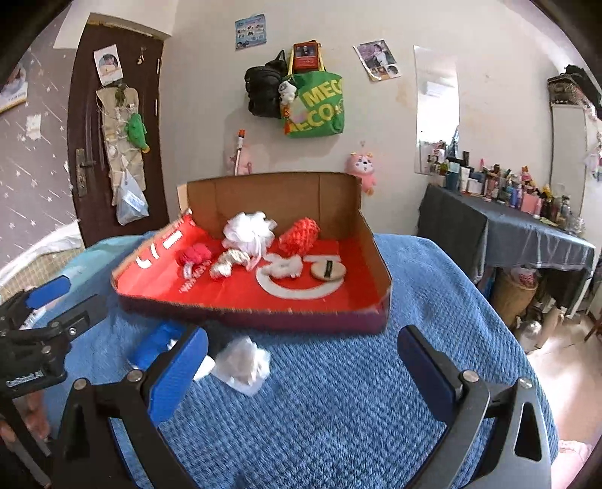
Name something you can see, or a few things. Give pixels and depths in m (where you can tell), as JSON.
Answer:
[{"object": "blue blanket", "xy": [338, 413], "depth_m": 0.161}, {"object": "round puff", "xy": [328, 270], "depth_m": 0.343}, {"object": "wall", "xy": [376, 116], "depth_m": 1.080}, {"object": "blue folded cloth", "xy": [158, 342], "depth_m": 0.209}, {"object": "red mesh pouf", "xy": [298, 234]}, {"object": "white mesh pouf", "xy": [248, 231]}]

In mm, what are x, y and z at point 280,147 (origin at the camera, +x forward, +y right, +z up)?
(1248, -125, 674)

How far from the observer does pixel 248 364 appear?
199 mm

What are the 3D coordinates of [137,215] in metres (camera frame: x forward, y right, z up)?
(1.084, -0.961, 0.267)

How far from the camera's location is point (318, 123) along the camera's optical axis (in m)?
1.04

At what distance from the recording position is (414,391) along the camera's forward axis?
0.17 metres

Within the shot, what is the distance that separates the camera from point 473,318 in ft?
0.79

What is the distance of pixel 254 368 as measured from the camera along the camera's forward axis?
197 millimetres

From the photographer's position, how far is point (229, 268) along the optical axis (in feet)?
1.11

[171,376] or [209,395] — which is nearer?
[171,376]

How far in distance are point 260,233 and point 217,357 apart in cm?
24.4

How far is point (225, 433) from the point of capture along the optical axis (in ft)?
0.47

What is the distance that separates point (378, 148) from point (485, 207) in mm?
690

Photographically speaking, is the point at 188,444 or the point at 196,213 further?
the point at 196,213

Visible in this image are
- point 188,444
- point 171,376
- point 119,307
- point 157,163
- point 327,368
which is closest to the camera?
point 171,376

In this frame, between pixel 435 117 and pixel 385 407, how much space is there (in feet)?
4.87

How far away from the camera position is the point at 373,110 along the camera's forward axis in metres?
1.07

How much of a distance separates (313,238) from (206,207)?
0.24m
